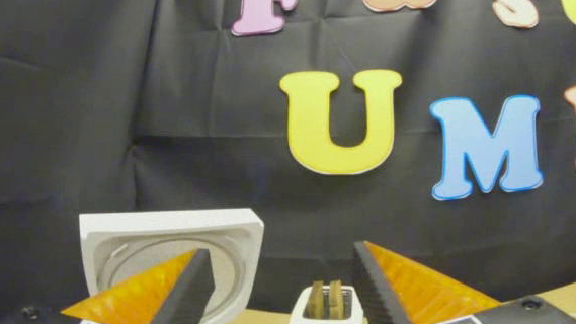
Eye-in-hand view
Q: How far is the spot at pixel (101,252) from me, looking through this camera, in centimeters? Just the number.
A: 34.0
Q: How far is the spot at pixel (23,54) from where the picture was taken, in centimeters? Just the number.
A: 60.9
Q: Find the distance between the spot at pixel (294,56) and the camera. Answer in centimeters. Just the number.
A: 95.4
Q: What's the camera depth reading for the spot at pixel (49,263), in centimeters? Just the number.
A: 69.2
Q: Looking at this photo, what's the depth of the spot at pixel (512,87), in centimeters? Just the number.
A: 75.3
Q: The spot at pixel (290,209) — depth, in centimeters? Just the number.
A: 90.6
Q: In this picture, how far from the camera is the spot at pixel (61,289), in centimeters? Just the number.
A: 71.3
